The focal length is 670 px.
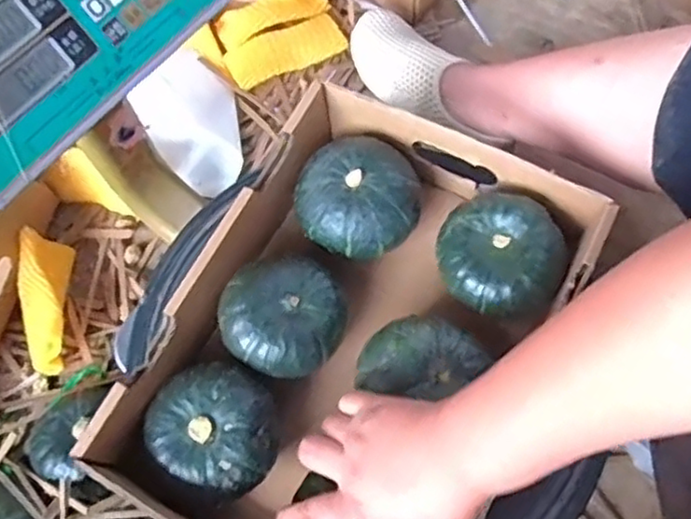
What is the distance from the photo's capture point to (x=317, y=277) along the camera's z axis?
20.22 inches

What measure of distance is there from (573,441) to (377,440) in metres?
0.12

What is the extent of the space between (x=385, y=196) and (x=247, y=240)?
4.46 inches

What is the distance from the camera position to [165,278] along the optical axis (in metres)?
0.58

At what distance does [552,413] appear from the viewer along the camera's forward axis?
333 mm

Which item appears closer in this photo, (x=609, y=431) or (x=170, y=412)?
(x=609, y=431)

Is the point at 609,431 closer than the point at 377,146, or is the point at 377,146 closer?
the point at 609,431

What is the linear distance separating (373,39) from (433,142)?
0.25m

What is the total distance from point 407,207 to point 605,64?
0.20 m

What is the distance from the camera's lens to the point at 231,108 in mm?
768

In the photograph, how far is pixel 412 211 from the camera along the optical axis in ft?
1.74

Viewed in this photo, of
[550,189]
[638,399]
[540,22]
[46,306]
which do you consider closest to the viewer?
[638,399]

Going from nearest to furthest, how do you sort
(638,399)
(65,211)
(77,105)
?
(638,399)
(77,105)
(65,211)

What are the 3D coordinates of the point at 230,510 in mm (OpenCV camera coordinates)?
(-86, 186, 494)

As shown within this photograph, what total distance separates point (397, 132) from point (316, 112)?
7.0 cm

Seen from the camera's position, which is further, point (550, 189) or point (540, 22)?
point (540, 22)

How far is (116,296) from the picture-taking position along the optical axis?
27.75 inches

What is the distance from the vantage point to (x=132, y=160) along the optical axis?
24.68 inches

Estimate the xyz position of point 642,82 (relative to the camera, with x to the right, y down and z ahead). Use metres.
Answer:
(0.230, -0.137, 0.515)

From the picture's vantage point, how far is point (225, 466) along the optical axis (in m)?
0.46

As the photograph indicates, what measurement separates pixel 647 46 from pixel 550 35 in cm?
31.4

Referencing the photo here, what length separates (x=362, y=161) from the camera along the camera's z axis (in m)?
0.54

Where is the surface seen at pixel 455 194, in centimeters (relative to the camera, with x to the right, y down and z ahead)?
(9.7, -5.7, 58.8)
